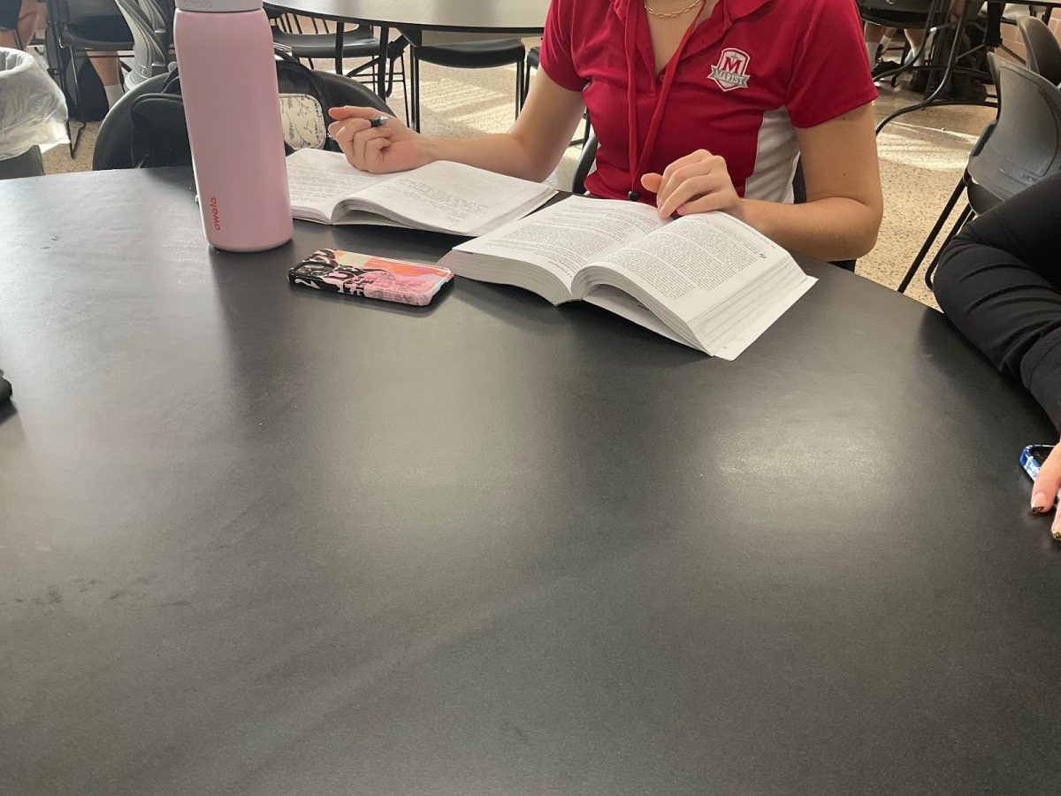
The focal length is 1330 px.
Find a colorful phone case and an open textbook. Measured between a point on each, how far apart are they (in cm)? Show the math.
Colorful phone case: at (370, 276), depth ~ 126.5 cm
Open textbook: at (645, 270), depth ~ 122.1 cm
Offset in the image plane ~ 25.8 cm
Depth offset = 126.5 - 122.1 = 4.4 cm
Distance = sqrt(offset in the image plane**2 + depth offset**2) = sqrt(25.8**2 + 4.4**2) = 26.2 cm
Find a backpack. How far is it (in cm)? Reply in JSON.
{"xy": [171, 123], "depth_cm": 159.1}
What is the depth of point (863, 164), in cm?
153.9
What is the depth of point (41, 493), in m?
0.986
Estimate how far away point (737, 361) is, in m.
1.173
